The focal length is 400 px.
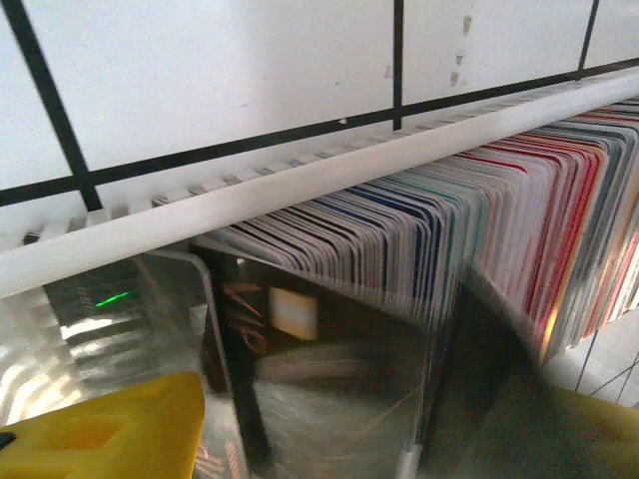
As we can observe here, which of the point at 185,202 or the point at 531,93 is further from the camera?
the point at 531,93

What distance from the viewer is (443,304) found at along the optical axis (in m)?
0.10

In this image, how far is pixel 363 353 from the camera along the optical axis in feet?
0.30

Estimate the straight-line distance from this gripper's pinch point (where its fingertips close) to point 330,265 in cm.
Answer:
3.4

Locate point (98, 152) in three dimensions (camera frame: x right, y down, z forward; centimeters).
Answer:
(-5.6, -2.3, 10.0)

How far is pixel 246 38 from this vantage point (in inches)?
4.13

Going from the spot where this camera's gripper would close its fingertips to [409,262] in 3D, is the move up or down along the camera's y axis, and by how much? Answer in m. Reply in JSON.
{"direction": "up", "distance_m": 0.030}

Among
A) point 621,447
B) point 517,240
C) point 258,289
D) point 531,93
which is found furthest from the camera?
point 531,93

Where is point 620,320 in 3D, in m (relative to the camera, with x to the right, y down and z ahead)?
(0.251, 0.064, 0.325)

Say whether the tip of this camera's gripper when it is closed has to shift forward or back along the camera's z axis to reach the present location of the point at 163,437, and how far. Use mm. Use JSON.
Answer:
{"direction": "back", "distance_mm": 20}

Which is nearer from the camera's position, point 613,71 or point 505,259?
point 505,259

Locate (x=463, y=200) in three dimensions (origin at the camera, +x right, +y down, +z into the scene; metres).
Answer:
(0.033, -0.010, 0.089)

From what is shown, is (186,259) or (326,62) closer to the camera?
(186,259)

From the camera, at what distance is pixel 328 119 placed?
12.6cm

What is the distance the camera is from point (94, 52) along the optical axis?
9.1cm

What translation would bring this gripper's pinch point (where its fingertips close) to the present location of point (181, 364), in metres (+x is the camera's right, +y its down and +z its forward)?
(-0.041, 0.000, 0.019)

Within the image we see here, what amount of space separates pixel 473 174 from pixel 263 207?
0.05m

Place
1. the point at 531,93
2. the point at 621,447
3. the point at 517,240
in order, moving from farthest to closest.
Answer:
the point at 531,93
the point at 517,240
the point at 621,447

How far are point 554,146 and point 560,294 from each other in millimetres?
50

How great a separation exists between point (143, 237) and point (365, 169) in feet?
0.16

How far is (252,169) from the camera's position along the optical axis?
0.12 m

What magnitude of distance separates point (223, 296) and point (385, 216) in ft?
0.13

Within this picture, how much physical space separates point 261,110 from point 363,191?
43 millimetres

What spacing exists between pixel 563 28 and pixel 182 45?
15.0 centimetres

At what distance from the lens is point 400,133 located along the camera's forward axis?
0.456 ft

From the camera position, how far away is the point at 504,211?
9.6cm

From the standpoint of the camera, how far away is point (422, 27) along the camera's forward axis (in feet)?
0.42
